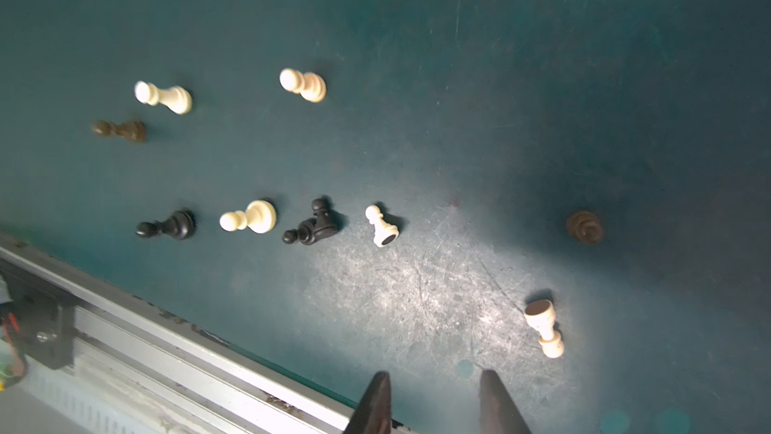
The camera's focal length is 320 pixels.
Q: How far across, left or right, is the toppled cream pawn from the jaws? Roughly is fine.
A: Looks like 64 mm right.
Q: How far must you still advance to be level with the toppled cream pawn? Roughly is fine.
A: 66 mm more.
